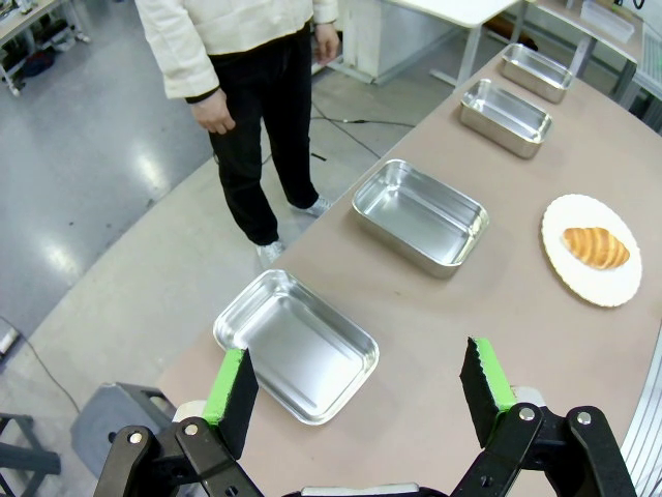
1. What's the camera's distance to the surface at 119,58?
~261.3 centimetres
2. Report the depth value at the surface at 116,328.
~145.6 centimetres
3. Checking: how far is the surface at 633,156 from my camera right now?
~67.2 centimetres
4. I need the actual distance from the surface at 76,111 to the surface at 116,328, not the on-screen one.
~191.6 centimetres
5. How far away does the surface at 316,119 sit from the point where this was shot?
~202.4 centimetres
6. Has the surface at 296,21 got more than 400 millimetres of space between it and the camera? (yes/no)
Yes
